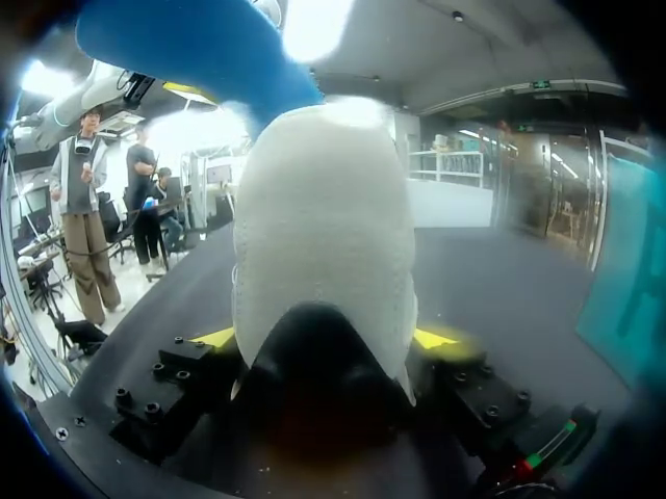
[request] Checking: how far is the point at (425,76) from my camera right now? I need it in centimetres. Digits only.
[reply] 298.1
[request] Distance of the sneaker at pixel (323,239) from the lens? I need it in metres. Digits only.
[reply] 0.067
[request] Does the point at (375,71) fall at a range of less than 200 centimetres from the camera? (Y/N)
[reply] N
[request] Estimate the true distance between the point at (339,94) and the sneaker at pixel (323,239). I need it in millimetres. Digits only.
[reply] 5050
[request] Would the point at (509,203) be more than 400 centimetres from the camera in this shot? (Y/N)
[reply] N
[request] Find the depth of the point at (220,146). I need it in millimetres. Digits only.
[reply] 1471
